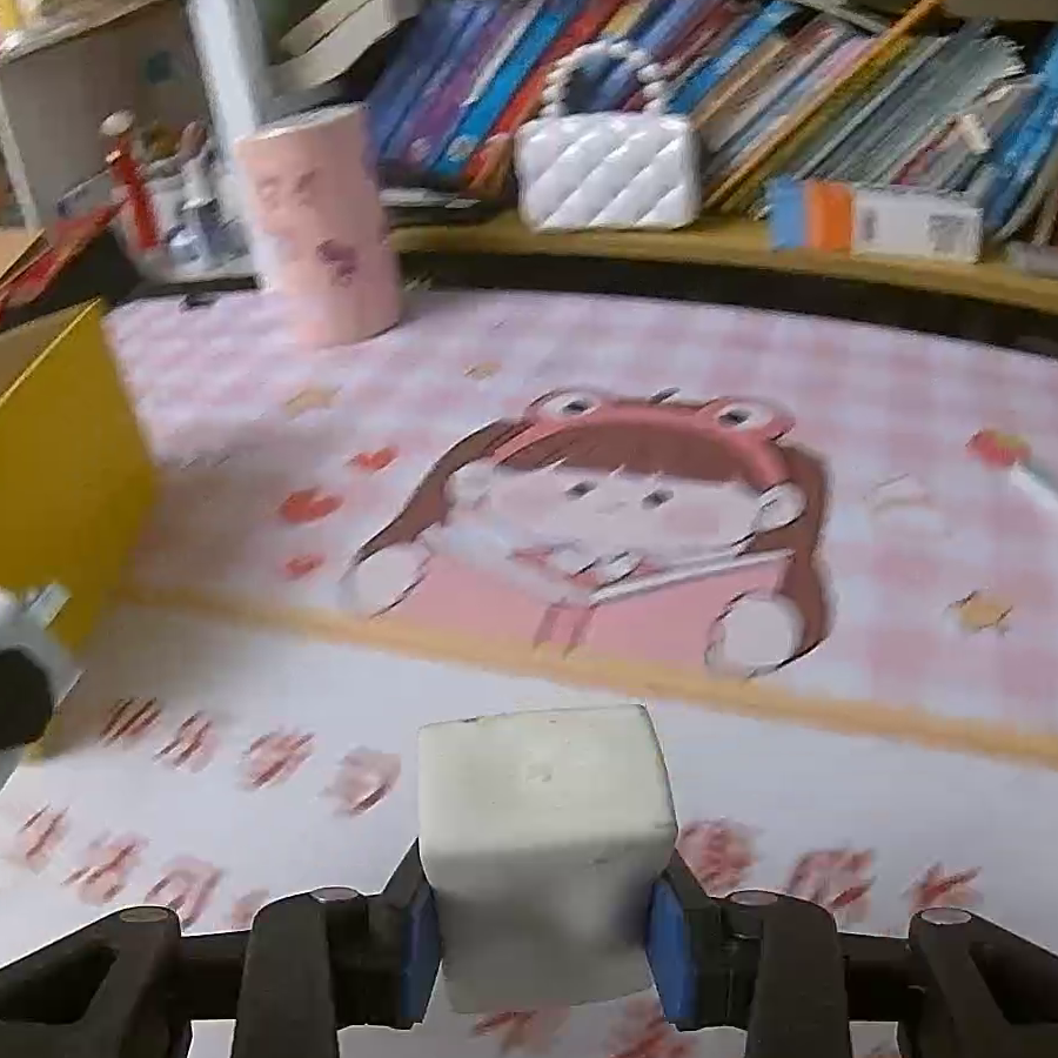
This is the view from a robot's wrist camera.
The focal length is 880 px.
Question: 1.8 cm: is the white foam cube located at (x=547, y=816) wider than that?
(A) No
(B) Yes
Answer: B

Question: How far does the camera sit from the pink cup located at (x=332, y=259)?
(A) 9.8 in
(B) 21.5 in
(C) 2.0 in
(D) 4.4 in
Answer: B

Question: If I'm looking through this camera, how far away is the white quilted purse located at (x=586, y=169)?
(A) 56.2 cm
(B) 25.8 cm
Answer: A

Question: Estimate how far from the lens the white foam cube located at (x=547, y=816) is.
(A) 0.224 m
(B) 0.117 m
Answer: B

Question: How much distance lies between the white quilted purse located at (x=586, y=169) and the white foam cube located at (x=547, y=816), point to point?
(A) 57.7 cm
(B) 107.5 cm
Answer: A

